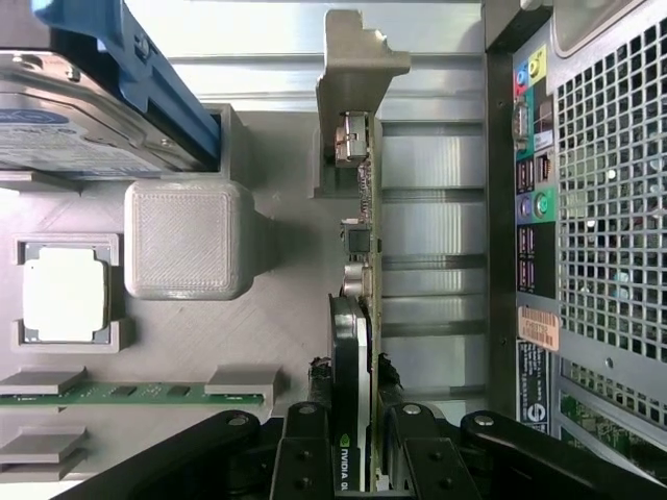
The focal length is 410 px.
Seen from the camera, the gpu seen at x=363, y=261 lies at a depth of 153 millimetres.
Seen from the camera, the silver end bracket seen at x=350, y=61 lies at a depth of 110 millimetres.
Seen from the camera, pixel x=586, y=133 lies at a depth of 167 millimetres.
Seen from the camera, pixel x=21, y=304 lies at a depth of 226 millimetres.
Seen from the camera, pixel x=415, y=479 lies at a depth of 77 millimetres.
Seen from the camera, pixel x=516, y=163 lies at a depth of 223 millimetres.
